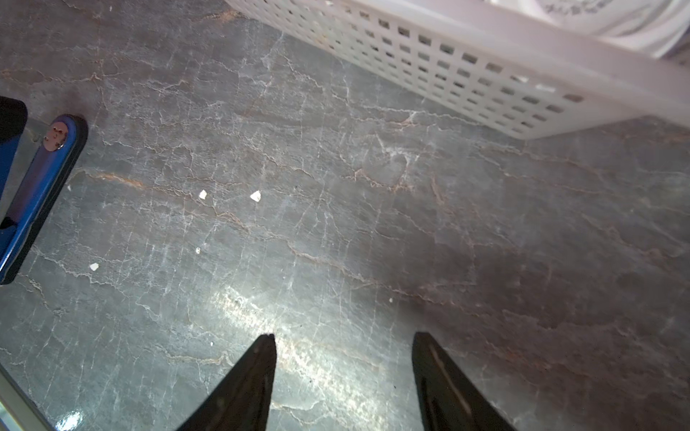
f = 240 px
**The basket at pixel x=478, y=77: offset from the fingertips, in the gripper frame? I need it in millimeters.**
64 to the right; 90 up; 66 forward

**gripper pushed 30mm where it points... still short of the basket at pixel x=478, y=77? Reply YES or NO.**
YES

